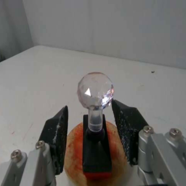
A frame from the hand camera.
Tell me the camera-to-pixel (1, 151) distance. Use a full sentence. The z-distance from the camera to pixel (1, 151) is 14.8 centimeters.
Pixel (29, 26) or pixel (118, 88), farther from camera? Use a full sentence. Between pixel (118, 88) and pixel (29, 26), the one that lies farther from the camera is pixel (29, 26).
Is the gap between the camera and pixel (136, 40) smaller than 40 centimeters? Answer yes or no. Yes
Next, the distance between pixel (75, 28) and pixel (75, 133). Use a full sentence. Pixel (75, 28) and pixel (75, 133) sit about 28.2 centimeters from each other.
